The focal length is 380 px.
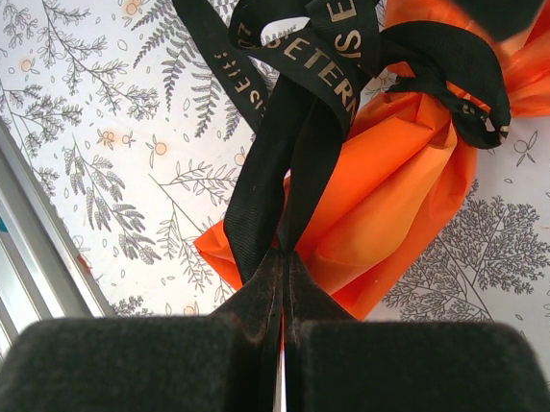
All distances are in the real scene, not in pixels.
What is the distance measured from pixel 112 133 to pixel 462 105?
0.717 ft

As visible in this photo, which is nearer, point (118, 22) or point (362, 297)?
point (362, 297)

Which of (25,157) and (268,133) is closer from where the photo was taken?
(268,133)

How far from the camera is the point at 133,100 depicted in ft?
0.857

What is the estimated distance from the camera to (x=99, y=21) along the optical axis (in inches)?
10.88

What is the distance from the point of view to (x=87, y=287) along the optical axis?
0.255 m

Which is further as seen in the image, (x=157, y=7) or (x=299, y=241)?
(x=157, y=7)

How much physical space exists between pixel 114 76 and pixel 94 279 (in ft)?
0.462

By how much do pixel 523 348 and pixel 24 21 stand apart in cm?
37.2

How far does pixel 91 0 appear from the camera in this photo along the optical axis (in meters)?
0.280

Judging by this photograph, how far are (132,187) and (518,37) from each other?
22.9 centimetres

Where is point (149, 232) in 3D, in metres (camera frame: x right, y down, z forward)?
(-0.081, 0.017, 0.247)

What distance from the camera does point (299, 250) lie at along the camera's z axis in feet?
0.481

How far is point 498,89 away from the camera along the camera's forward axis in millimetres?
145

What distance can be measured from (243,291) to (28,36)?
30.4 cm

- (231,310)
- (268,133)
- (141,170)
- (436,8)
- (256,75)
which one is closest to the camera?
(231,310)

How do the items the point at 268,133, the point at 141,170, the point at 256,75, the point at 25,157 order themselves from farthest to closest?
the point at 25,157, the point at 141,170, the point at 256,75, the point at 268,133

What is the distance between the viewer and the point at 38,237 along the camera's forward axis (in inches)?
10.69

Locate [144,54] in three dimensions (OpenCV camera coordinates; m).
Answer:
(-0.089, -0.104, 0.263)

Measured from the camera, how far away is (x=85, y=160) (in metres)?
0.266

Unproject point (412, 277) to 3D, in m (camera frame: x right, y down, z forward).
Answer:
(0.074, 0.039, 0.201)

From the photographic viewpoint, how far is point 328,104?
0.141 m
